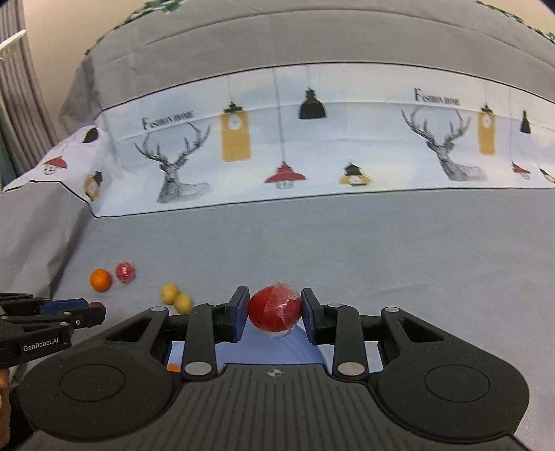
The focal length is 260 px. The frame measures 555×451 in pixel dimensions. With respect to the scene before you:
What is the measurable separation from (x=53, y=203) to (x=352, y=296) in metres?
0.548

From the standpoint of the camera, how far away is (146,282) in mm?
355

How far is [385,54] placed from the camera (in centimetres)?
41.0

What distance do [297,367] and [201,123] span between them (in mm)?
557

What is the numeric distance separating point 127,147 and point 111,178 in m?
0.086

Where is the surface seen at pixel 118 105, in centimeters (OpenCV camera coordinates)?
(-36.8, -29.9, 48.5)

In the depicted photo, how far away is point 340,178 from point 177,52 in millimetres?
440

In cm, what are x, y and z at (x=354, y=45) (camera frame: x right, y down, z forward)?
(16.3, -37.8, 41.2)

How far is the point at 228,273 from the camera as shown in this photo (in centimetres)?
35.1

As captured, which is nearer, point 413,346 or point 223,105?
point 413,346

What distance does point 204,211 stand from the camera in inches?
18.22

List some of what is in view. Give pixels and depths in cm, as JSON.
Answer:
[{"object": "red plastic-wrapped fruit", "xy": [275, 309], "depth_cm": 12.5}]

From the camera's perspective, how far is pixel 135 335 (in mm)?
76

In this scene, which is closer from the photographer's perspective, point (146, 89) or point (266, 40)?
point (266, 40)

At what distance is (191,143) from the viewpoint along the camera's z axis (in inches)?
21.08

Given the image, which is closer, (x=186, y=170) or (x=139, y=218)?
(x=139, y=218)

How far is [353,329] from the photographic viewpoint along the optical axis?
79 millimetres

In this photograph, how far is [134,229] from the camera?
45.4 centimetres
